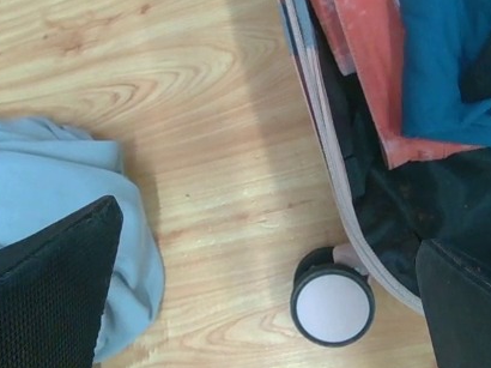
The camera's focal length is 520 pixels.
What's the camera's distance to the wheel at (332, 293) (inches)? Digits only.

13.0

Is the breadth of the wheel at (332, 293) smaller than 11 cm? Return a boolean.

true

